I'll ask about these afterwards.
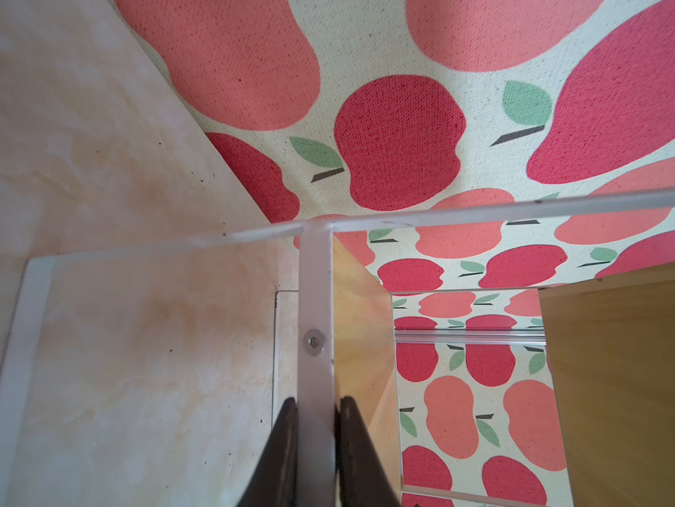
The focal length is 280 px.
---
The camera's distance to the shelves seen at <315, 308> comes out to 8.9 centimetres.
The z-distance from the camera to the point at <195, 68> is 23.1 centimetres.
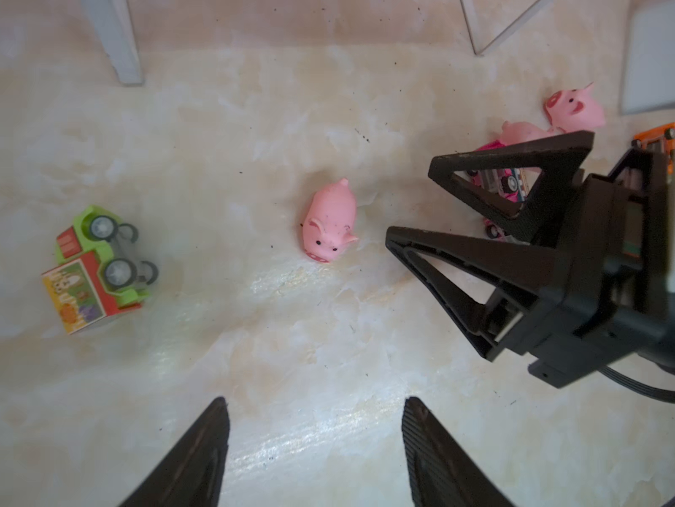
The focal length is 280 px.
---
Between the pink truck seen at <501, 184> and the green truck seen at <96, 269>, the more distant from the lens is the pink truck.
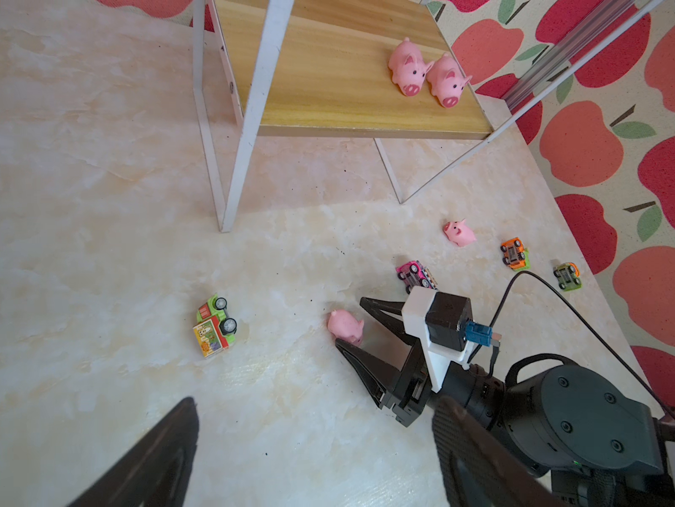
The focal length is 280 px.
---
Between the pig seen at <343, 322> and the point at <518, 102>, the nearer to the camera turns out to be the pig seen at <343, 322>.
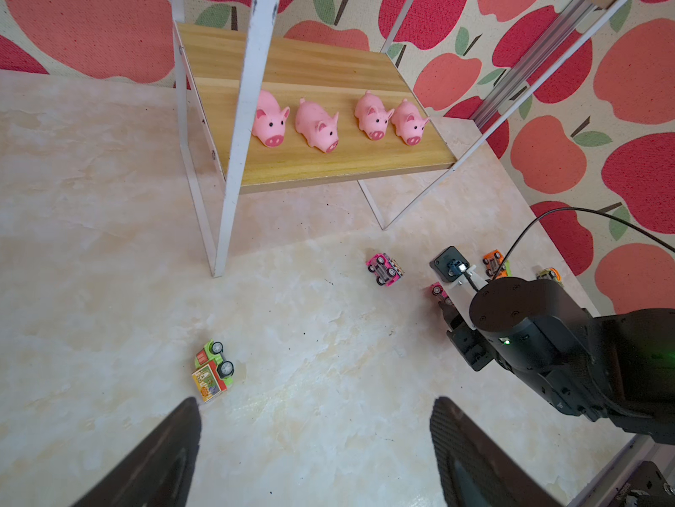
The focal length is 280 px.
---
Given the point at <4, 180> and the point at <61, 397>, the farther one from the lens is the point at <4, 180>.
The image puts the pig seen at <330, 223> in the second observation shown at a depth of 17.2 centimetres.
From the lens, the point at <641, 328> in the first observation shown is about 20.8 centimetres away.
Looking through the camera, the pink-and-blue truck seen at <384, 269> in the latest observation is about 43.0 centimetres away.
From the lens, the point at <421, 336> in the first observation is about 90.6 centimetres away.
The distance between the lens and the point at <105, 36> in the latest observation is 36.3 centimetres.
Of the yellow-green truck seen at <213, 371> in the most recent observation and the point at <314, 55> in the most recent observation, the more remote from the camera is the point at <314, 55> in the most recent observation.
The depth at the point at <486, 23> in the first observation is 21.2 centimetres.
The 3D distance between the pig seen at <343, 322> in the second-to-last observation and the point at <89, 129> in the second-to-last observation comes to 35.3 centimetres.
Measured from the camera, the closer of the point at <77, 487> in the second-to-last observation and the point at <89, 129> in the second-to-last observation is the point at <77, 487> in the second-to-last observation.
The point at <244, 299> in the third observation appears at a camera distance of 30.8 centimetres.
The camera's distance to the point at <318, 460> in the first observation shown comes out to 7.8 centimetres.
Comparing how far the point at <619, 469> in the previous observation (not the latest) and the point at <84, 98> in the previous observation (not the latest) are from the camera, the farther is the point at <84, 98> in the previous observation (not the latest).
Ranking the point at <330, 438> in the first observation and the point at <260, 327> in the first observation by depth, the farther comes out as the point at <260, 327> in the first observation.
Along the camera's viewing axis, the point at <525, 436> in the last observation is 42.7 centimetres out.
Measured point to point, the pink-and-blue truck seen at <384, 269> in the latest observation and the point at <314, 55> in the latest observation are 28.4 centimetres apart.
